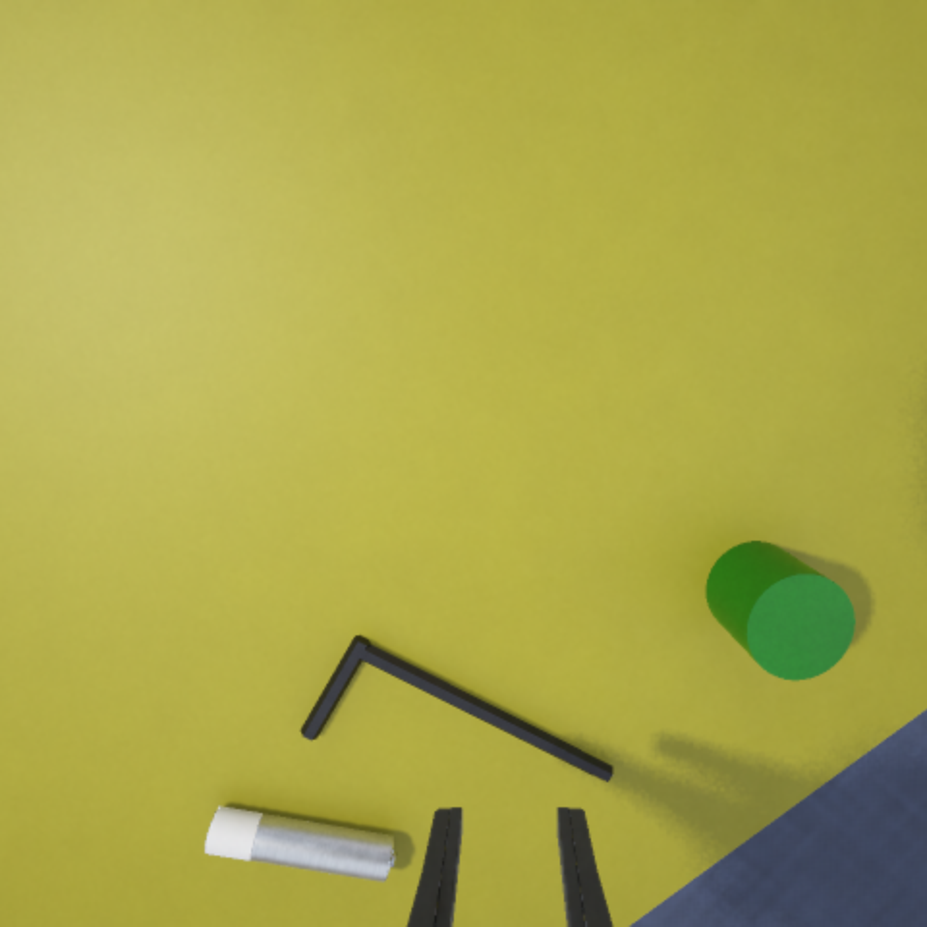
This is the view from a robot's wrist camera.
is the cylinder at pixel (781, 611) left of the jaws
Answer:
no
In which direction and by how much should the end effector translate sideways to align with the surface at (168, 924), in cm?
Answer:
8.7cm to the left
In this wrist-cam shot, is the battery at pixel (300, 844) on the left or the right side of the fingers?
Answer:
left
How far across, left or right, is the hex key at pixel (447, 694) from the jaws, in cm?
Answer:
1.5cm to the left
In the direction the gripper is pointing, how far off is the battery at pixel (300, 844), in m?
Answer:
around 0.037m
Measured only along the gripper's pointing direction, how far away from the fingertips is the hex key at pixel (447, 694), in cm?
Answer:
around 4.3cm
